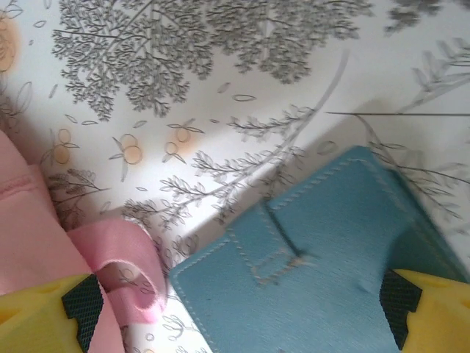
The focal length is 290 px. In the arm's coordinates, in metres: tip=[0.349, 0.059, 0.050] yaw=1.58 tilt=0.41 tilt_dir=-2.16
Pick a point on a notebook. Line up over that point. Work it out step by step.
Notebook: at (316, 272)
Spot straight below the gripper: (258, 255)
Offset right in the picture ≈ 0.022 m
Offset up in the picture ≈ -0.003 m
Picture right, in the arm's axes = (cos(yaw), sin(yaw)) = (cos(1.58), sin(1.58)) = (-0.009, 1.000)
Picture up, in the arm's axes = (-sin(yaw), cos(yaw)) = (-1.000, -0.009)
Move = offset right × picture right + offset up × picture up = 0.022 × (-0.009, 1.000) + (-0.003) × (-1.000, -0.009) = (0.003, 0.022) m
New position = tip + move = (0.349, 0.059) + (0.003, 0.022) = (0.352, 0.081) m
Distance to move = √(0.003² + 0.022²) = 0.022 m
Already lined up (within 0.02 m)? 0.022 ≥ 0.02, so no
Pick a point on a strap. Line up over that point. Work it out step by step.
Strap: at (121, 290)
Spot straight below the gripper: (258, 255)
Offset right in the picture ≈ -0.087 m
Offset up in the picture ≈ -0.044 m
Picture right, in the arm's axes = (cos(yaw), sin(yaw)) = (cos(1.58), sin(1.58)) = (-0.009, 1.000)
Picture up, in the arm's axes = (-sin(yaw), cos(yaw)) = (-1.000, -0.009)
Move = offset right × picture right + offset up × picture up = -0.087 × (-0.009, 1.000) + (-0.044) × (-1.000, -0.009) = (0.045, -0.087) m
New position = tip + move = (0.349, 0.059) + (0.045, -0.087) = (0.394, -0.028) m
Distance to move = √(0.045² + (-0.087)²) = 0.098 m
Already lined up (within 0.02 m)? 0.098 ≥ 0.02, so no
